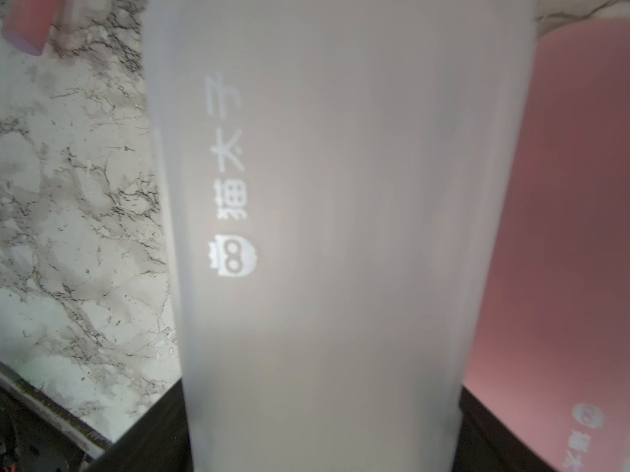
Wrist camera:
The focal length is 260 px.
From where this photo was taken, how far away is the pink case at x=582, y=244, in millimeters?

137 mm

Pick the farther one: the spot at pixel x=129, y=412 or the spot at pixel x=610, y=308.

The spot at pixel x=129, y=412

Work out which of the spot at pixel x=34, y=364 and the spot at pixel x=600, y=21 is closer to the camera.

The spot at pixel x=600, y=21

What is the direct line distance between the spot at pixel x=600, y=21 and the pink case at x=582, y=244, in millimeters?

106 mm

